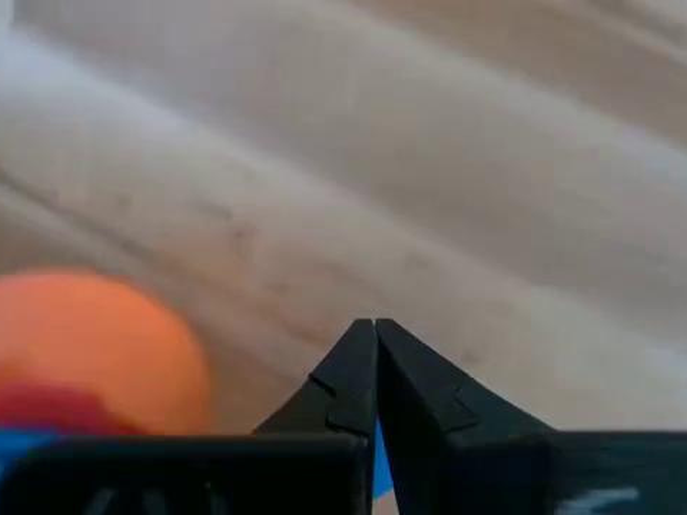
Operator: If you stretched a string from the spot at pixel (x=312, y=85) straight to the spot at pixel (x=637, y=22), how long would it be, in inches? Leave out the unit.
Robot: 3.0
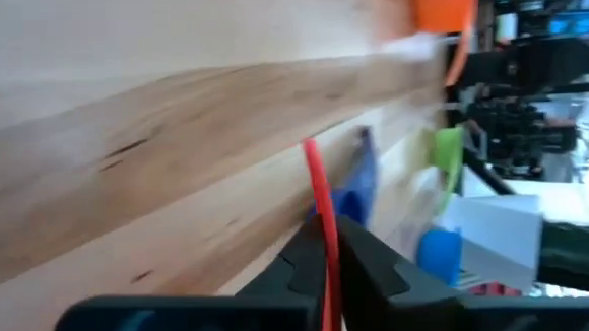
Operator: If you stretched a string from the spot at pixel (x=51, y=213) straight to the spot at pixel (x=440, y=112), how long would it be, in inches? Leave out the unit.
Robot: 23.0
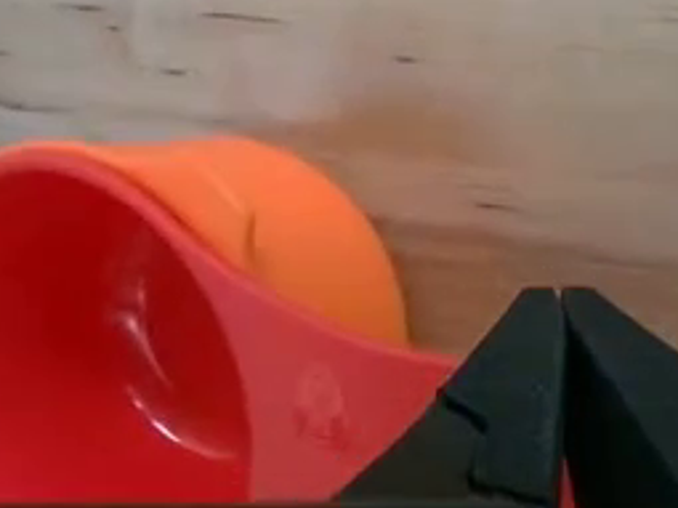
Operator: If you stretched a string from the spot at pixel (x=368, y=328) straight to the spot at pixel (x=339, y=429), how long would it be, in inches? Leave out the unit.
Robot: 1.5
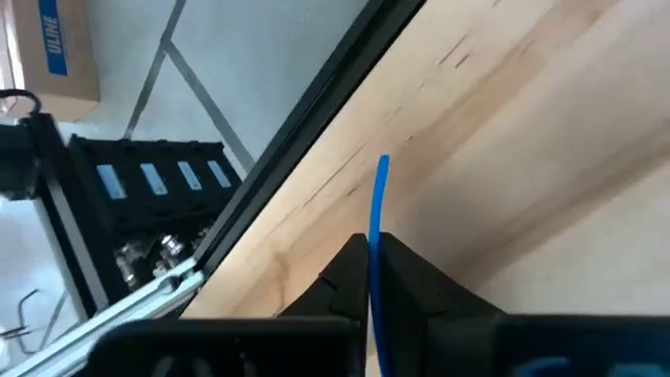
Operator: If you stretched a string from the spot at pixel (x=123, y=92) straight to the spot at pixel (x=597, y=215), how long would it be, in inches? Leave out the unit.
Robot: 98.4
